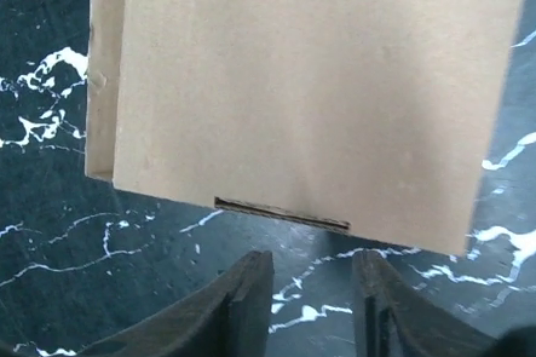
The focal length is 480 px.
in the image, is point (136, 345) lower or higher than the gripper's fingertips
Lower
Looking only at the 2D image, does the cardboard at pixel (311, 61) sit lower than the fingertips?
No
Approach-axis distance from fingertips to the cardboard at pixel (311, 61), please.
About 5.5 centimetres
